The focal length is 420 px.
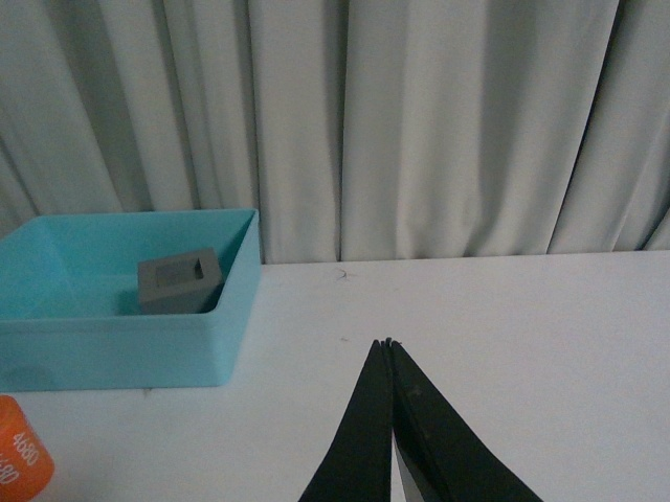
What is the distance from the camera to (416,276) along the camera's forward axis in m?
0.604

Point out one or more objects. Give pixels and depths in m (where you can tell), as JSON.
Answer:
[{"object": "blue box", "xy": [116, 346]}, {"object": "orange cylinder", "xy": [19, 462], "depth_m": 0.322}]

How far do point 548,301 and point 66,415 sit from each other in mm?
573

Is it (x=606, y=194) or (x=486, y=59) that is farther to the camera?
(x=606, y=194)

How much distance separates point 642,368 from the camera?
0.443 metres

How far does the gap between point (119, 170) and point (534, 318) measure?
1.908 feet

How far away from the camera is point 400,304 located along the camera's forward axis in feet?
1.805

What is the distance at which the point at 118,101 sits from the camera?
51.6 centimetres

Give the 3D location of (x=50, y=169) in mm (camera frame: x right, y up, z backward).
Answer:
(-374, 113, -542)

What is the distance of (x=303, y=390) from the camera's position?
0.433 m

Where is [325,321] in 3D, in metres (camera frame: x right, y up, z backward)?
(-0.013, -0.082, -0.525)

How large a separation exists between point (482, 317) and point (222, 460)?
342 millimetres

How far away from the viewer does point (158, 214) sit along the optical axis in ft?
1.849

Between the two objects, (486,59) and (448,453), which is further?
(486,59)

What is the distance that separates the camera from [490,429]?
38.7cm

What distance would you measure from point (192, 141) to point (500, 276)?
461 mm

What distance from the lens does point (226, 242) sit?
58.7 centimetres

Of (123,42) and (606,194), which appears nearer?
(123,42)
